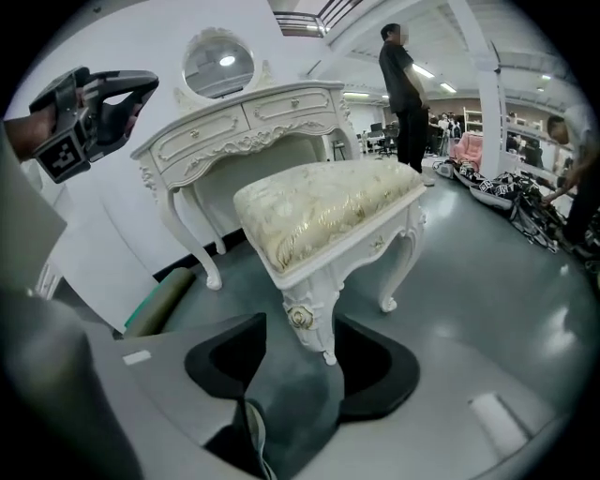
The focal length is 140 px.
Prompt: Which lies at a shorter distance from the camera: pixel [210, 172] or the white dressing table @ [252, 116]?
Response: white dressing table @ [252, 116]

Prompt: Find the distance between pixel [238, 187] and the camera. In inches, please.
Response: 34.6

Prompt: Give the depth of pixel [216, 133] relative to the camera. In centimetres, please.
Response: 40.9

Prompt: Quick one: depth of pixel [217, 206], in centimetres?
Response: 89.3

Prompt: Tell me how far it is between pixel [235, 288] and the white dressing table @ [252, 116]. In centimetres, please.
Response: 78.7

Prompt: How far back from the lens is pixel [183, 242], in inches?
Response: 21.6

